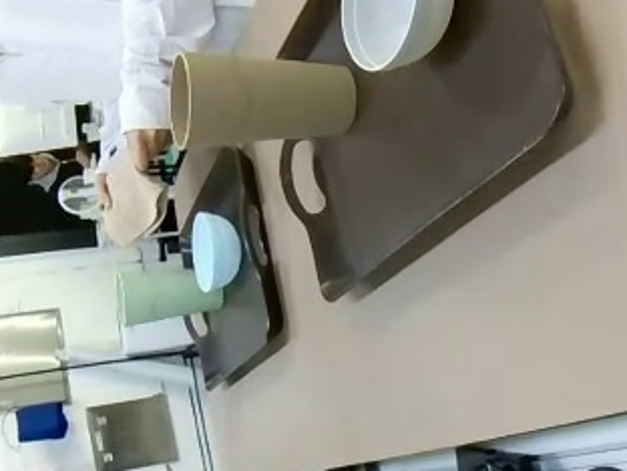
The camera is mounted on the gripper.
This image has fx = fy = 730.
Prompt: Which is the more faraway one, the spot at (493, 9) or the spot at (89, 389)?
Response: the spot at (89, 389)

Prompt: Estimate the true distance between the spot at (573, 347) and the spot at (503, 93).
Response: 17.7 cm

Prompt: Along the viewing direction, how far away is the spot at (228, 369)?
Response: 114.7 cm

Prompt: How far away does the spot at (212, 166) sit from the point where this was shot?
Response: 106.0 cm

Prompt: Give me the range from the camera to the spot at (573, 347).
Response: 43.9 cm

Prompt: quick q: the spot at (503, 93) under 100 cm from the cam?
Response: yes

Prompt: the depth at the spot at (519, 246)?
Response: 48.5 cm

